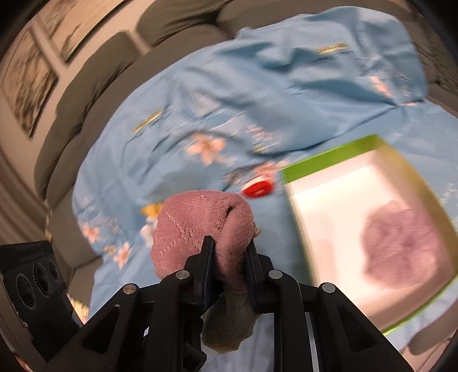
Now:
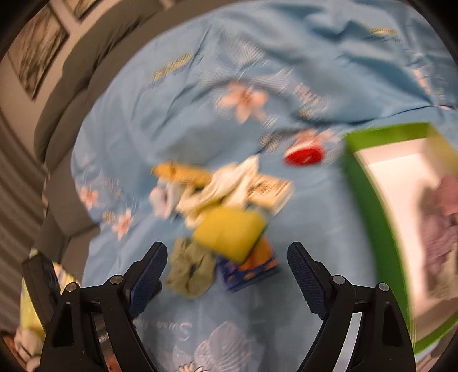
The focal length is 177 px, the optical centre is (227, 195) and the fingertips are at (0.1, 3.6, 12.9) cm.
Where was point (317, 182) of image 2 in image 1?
[268, 210]
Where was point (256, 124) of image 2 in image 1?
[219, 165]
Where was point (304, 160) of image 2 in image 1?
[257, 192]
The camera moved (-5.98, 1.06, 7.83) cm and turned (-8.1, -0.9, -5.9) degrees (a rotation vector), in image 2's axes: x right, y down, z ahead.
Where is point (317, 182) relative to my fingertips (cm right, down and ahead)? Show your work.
In image 1: (268, 210)
Lens distortion: too large to triangulate
Estimated depth ≈ 25.3 cm
Right of the camera ≈ 14.2 cm
Down from the camera ≈ -2.0 cm
From the fingertips = (right, down, depth) − fingertips = (14.2, -2.0, 25.3) − (0.1, 3.6, 12.9) = (14.1, -5.6, 12.4) cm
Between the fingers? no
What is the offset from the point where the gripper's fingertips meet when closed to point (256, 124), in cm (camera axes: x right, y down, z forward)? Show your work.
In image 1: (219, 165)
Lens distortion: too large to triangulate
Estimated depth ≈ 32.4 cm
Right of the camera ≈ 5.7 cm
Down from the camera ≈ -14.0 cm
From the fingertips = (right, down, depth) − fingertips = (5.7, -14.0, 32.4) − (0.1, 3.6, 12.9) = (5.6, -17.6, 19.5) cm
Between the fingers? no
